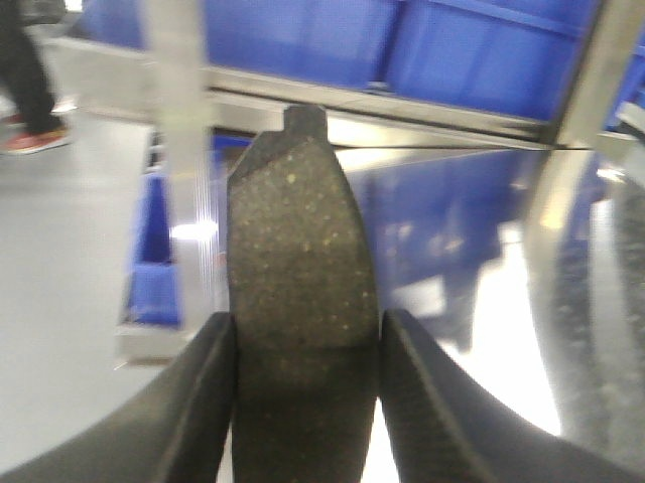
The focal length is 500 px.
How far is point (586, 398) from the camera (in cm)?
39.0
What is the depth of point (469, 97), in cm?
83.3
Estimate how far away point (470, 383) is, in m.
0.09
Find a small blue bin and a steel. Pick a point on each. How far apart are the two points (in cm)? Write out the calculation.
Small blue bin: pixel (318, 40), depth ≈ 78.5 cm
Steel: pixel (615, 32), depth ≈ 70.7 cm
Gap across the image ≈ 41.9 cm
Depth gap = 78.5 − 70.7 = 7.8 cm
Distance = √(gap across the image² + depth gap²) = √(41.9² + 7.8²) = 42.6 cm
